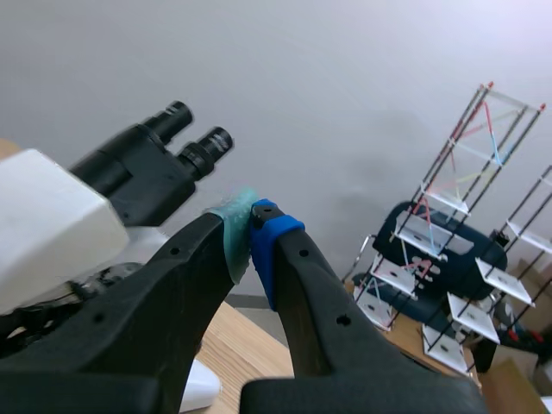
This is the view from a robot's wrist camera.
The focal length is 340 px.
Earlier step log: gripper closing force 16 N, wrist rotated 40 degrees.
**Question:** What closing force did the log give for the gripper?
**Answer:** The logged closing force was 16 N.

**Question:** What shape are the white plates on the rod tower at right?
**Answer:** Flat and rectangular

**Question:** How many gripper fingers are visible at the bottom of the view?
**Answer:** There are two gripper fingers.

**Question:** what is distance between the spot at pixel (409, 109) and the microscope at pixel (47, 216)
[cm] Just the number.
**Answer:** 125.7

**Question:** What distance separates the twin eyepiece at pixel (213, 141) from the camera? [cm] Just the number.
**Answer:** 33.4

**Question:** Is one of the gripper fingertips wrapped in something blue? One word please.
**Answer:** Yes

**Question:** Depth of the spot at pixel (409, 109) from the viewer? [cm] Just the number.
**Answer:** 124.2

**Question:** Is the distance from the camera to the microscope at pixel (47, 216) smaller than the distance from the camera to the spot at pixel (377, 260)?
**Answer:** Yes

